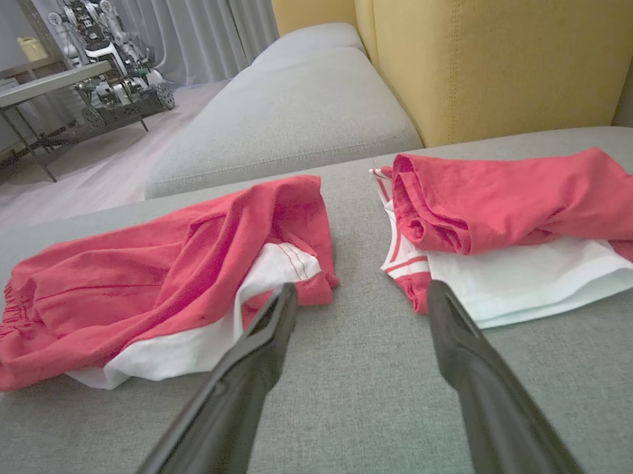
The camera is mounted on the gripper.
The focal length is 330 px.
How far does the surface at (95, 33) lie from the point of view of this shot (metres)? 2.35m
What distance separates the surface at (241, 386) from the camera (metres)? 0.07m
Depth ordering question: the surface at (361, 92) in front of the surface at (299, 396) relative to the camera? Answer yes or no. no
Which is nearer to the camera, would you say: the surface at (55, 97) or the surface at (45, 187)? the surface at (45, 187)
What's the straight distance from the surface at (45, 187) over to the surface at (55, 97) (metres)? 1.42m
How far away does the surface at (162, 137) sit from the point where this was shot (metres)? 2.15m
